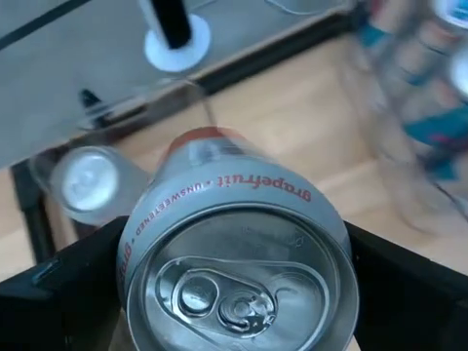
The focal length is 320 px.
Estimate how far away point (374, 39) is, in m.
0.299
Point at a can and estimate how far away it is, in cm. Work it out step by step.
Location: (239, 283)
Endpoints: (121, 238), (348, 238)
Size in the image = 348 - 121 = 227 px
True size ≈ 5.8 cm
Distance = focal length × true size / size in the image = 320 × 5.8 / 227 = 8.2 cm
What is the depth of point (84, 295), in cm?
7.1
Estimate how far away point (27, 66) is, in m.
1.428
